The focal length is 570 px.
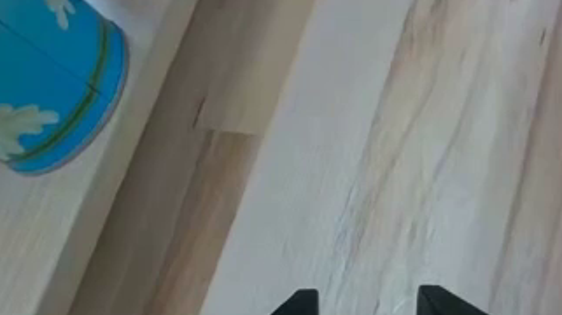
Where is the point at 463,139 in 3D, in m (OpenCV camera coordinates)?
(0.059, -0.006, 0.182)

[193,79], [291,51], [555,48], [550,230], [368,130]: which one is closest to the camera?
[550,230]

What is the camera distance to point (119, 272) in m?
0.232

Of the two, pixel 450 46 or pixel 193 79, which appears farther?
pixel 193 79

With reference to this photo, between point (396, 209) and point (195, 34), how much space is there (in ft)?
0.453

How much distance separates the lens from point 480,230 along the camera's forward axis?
166mm

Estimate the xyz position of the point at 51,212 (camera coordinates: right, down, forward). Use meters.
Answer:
(-0.078, 0.019, 0.196)

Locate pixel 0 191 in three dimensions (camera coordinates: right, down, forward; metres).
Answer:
(-0.104, 0.013, 0.216)

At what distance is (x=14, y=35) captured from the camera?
0.174 m

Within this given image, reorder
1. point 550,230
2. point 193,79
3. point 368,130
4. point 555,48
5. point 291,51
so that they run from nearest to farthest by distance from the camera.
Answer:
1. point 550,230
2. point 555,48
3. point 368,130
4. point 291,51
5. point 193,79

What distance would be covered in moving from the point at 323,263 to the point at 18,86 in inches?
4.33

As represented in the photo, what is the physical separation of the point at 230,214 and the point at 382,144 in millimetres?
64

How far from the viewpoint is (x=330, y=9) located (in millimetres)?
236

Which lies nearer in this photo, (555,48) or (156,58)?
(555,48)

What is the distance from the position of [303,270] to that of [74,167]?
8.7 cm

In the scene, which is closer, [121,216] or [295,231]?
[295,231]

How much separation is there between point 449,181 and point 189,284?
10.2 cm

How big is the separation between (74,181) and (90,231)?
0.061ft

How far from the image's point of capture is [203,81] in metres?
0.255

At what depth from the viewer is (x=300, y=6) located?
0.246 m

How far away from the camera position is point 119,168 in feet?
0.656

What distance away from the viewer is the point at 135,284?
0.737ft

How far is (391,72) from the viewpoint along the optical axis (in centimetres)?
20.7
